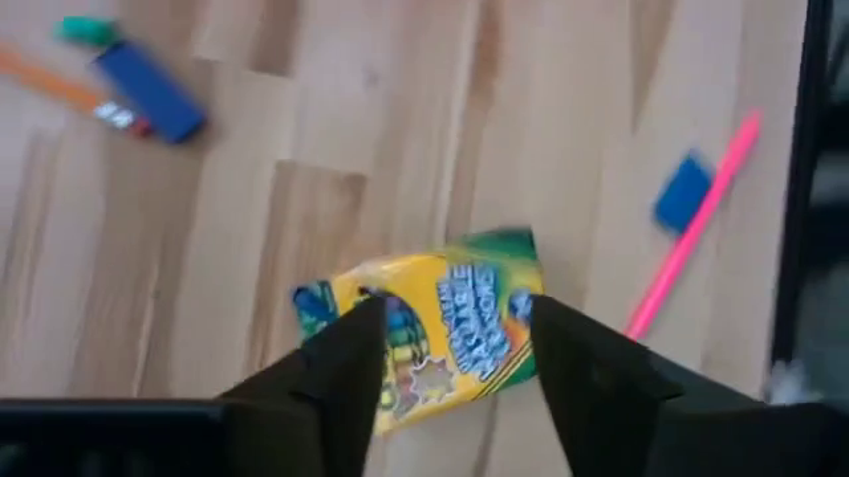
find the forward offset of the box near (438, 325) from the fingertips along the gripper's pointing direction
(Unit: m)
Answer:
The box near (438, 325) is 0.074 m ahead.
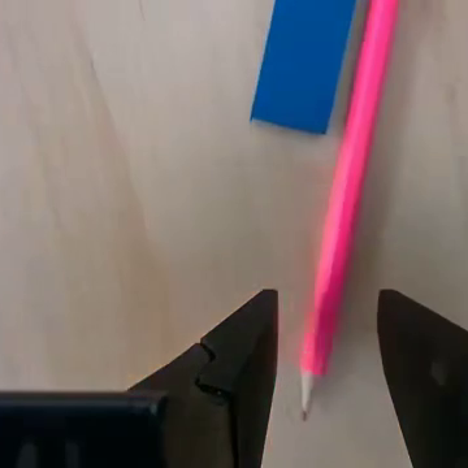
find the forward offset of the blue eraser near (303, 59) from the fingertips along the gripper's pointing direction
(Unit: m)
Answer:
The blue eraser near (303, 59) is 0.032 m ahead.
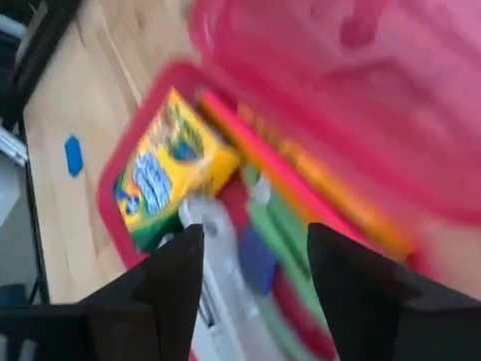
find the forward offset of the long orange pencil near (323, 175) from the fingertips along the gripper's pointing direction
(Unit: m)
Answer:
The long orange pencil near (323, 175) is 0.068 m ahead.
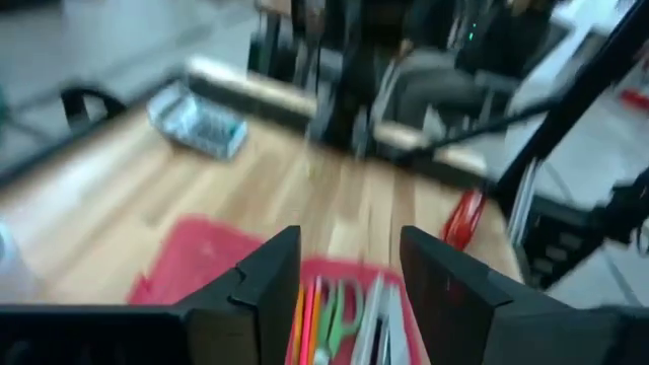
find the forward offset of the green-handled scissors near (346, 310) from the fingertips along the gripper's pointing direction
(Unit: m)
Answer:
The green-handled scissors near (346, 310) is 0.225 m ahead.
